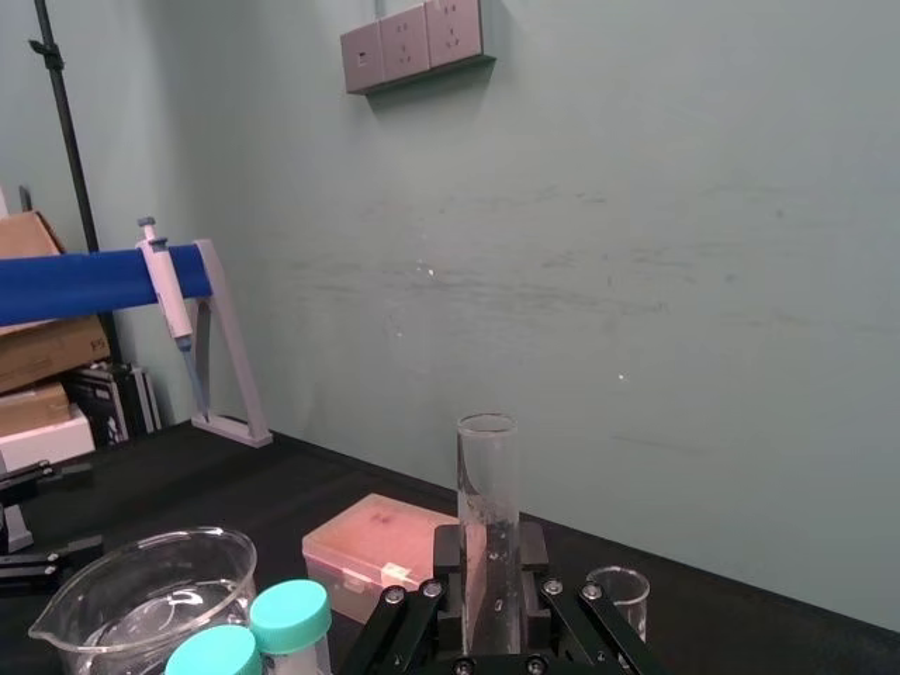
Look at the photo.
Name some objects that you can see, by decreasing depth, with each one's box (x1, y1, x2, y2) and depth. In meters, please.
cardboard box: [0, 212, 110, 394], 1.605 m
cardboard box: [0, 382, 70, 436], 1.565 m
white box: [0, 405, 94, 471], 1.553 m
pink power outlet: [340, 22, 385, 93], 0.846 m
pink power outlet: [380, 6, 430, 82], 0.793 m
pipette stand: [191, 239, 273, 447], 0.747 m
pink power outlet: [425, 0, 485, 68], 0.740 m
pipette: [136, 217, 210, 420], 0.650 m
small clear glass: [586, 567, 650, 641], 0.366 m
glass beaker: [28, 527, 257, 675], 0.293 m
teal-capped plastic bottle: [249, 579, 332, 675], 0.237 m

